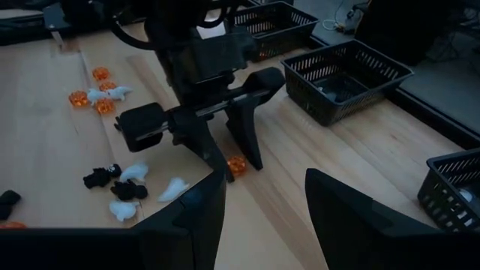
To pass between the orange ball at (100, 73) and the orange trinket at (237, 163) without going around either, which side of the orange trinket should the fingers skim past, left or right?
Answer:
left
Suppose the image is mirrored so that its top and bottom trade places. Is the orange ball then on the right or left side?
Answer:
left
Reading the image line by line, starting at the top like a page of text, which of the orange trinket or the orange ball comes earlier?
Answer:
the orange ball
